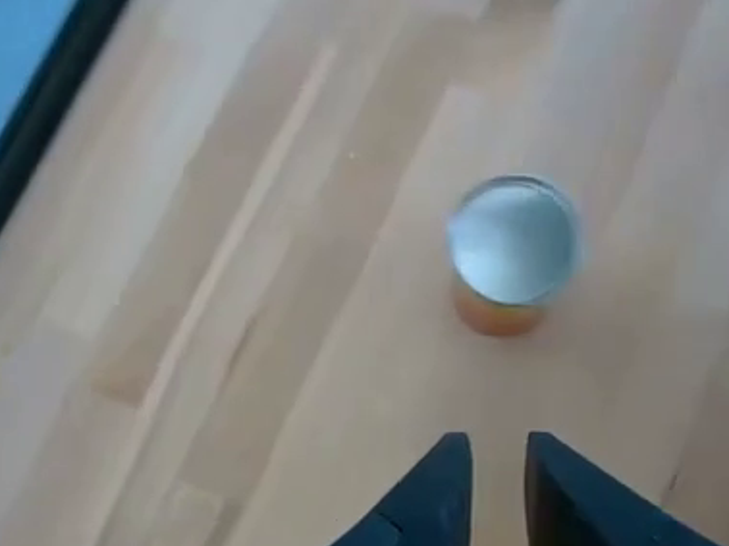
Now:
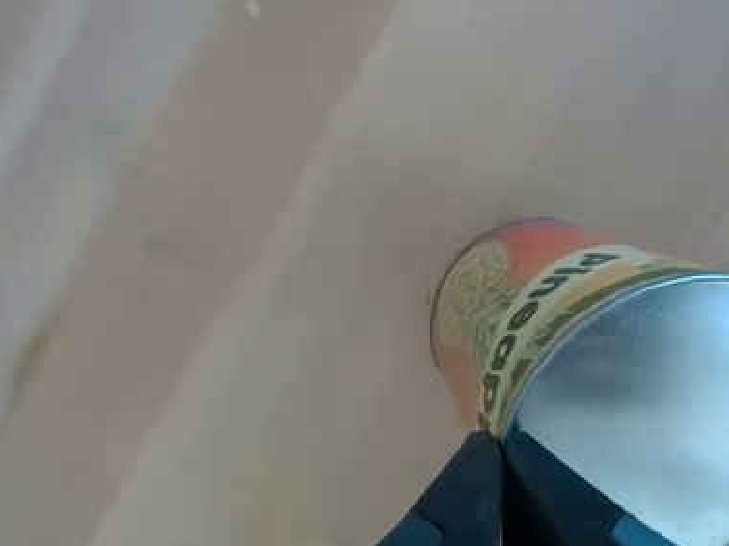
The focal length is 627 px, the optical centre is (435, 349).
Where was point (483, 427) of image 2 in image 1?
moved
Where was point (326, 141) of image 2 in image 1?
[389, 215]
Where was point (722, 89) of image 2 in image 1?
[590, 158]
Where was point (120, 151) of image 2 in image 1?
[289, 234]
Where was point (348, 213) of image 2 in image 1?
[403, 247]
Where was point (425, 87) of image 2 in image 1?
[435, 183]
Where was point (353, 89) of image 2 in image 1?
[400, 189]
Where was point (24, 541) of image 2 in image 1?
[231, 459]
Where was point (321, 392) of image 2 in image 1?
[398, 346]
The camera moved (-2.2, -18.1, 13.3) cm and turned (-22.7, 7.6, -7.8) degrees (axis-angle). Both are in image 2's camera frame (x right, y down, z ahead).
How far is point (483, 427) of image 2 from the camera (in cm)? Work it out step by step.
Match in image 1: it moved, so can't triangulate
Depth by eye ≈ 11.8 cm
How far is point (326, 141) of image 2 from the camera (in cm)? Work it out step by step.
Match in image 1: (389, 215)
Lens distortion: small
With the camera's turn undone = (389, 215) rotated by (22.7, -7.6, 7.8) degrees = (328, -105)
Disparity in y = -105 - 141 = -246 px
Pixels from centre = -105 - 349 = -454 px
Depth = (focal length · move down - pixels from centre · move ahead) / disparity = (627 · (-18.1) - (-454) · 13.3) / (-246) = (-11348.7 - (-6038.2)) / (-246) = -5310.5 / (-246) = 21.6 cm
